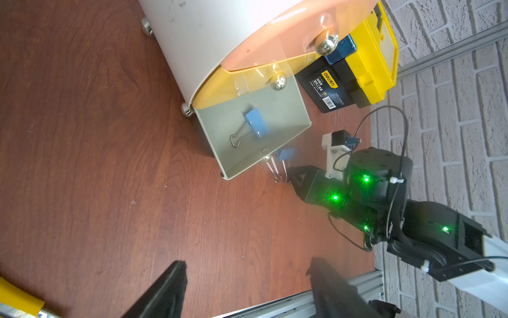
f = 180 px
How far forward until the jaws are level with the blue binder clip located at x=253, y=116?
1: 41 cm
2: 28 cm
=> 2
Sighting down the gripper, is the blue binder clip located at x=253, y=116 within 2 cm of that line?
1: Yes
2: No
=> 1
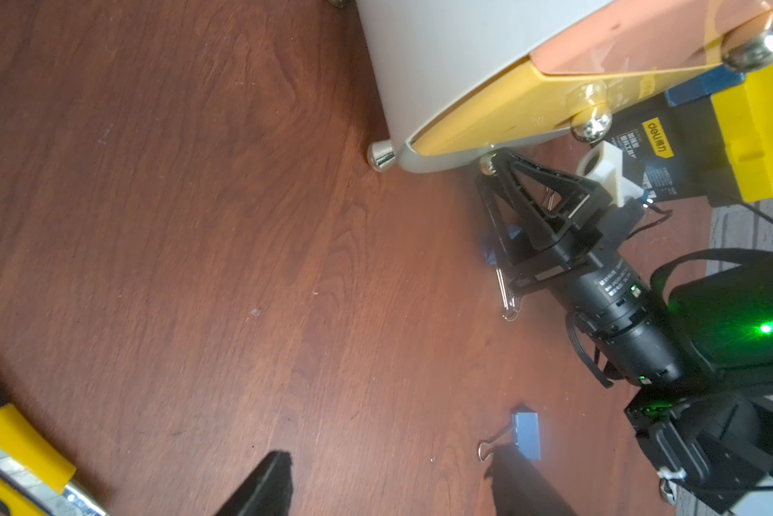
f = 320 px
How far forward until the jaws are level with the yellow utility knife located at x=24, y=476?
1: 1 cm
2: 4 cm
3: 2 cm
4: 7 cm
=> 2
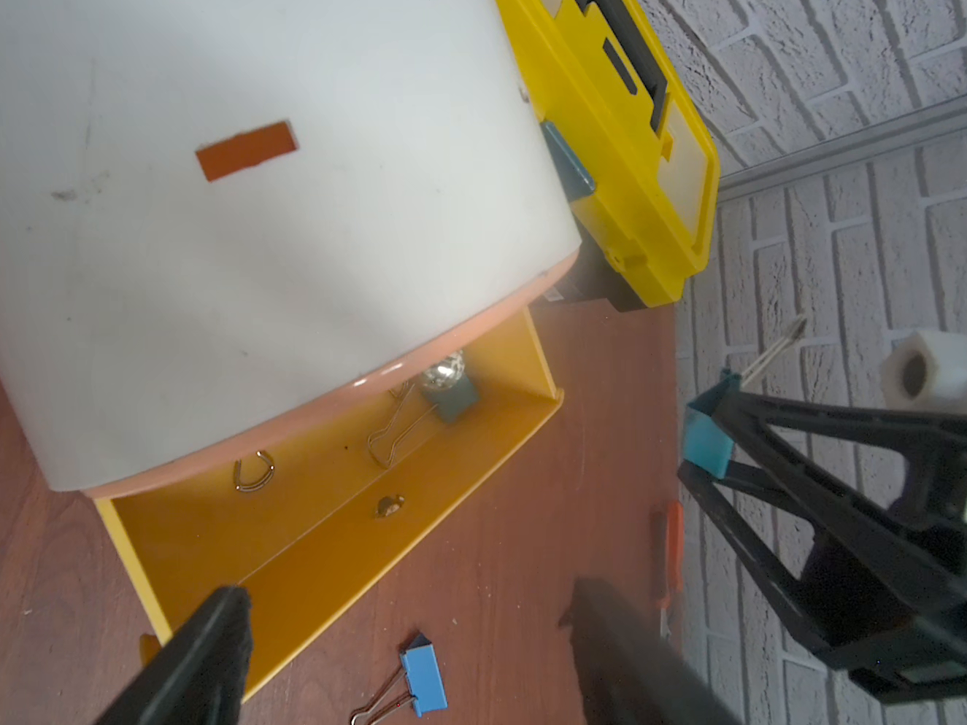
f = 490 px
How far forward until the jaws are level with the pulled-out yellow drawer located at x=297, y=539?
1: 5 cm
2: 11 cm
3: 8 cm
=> 2
